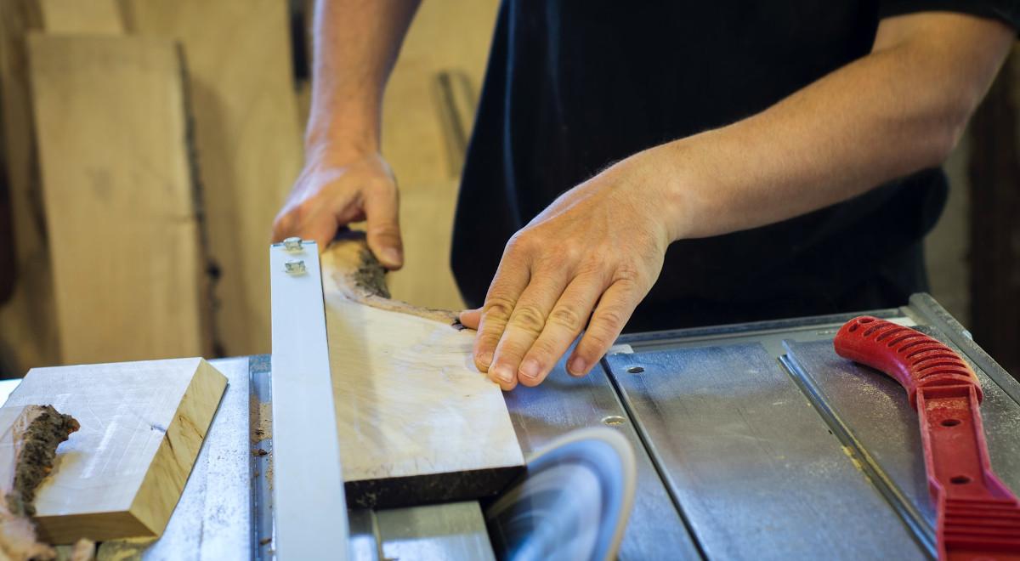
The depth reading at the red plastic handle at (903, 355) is 1030 mm.
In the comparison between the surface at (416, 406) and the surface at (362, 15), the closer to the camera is the surface at (416, 406).
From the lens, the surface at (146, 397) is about 1020 mm away.
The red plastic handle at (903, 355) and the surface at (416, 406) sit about 338 mm from each other.
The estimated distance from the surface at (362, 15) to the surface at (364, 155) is 151 mm.
